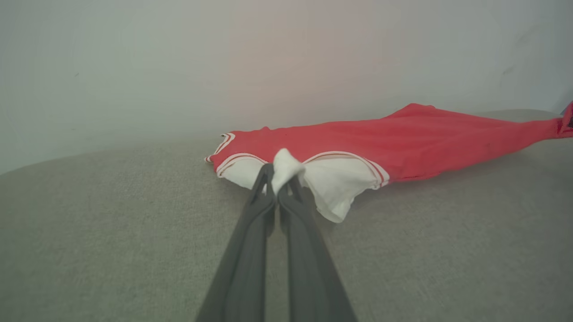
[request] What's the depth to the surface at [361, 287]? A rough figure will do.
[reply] It's roughly 16 centimeters from the lens.
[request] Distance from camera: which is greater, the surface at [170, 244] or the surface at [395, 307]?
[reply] That's the surface at [170, 244].
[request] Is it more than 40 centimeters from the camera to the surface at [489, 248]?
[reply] Nope.
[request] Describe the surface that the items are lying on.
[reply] A plain grey surface
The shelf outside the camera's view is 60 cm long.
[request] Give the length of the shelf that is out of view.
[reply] 60 cm
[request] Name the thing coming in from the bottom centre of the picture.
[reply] A dark two-fingered gripper
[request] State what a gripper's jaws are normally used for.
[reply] They are used to grasp and hold objects.
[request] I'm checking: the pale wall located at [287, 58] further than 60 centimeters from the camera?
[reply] Nope.
